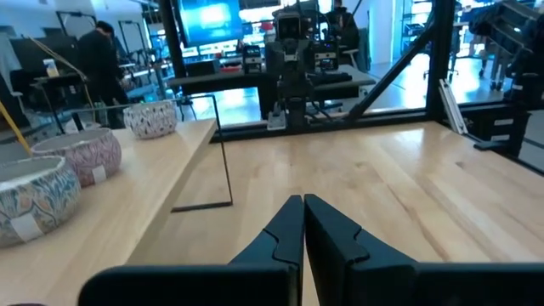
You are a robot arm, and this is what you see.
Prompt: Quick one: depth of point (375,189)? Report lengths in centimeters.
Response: 45 centimetres.

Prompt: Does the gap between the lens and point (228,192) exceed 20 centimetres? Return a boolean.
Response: True

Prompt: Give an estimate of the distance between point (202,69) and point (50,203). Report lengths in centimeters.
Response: 100 centimetres.

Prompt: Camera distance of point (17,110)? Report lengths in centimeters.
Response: 415 centimetres.

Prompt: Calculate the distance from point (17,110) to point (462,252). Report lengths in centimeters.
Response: 569 centimetres.

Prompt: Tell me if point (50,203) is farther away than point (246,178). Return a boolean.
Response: False

